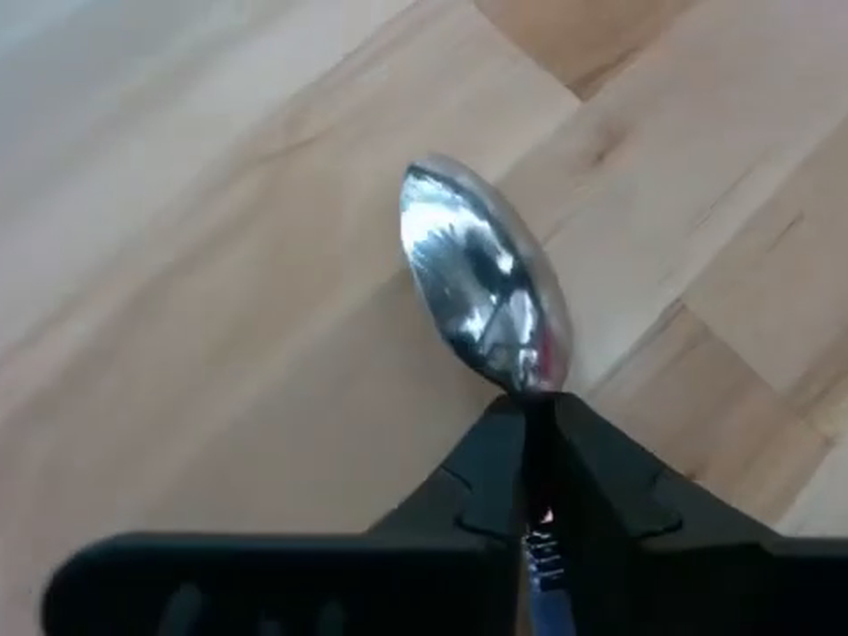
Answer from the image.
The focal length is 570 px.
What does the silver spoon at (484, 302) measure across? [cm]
2.2 centimeters
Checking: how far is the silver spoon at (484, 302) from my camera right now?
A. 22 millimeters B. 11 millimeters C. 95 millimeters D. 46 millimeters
C. 95 millimeters
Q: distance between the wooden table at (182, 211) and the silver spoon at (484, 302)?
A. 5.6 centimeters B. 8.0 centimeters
A. 5.6 centimeters
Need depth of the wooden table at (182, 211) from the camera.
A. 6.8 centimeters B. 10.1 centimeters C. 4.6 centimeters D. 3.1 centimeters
B. 10.1 centimeters
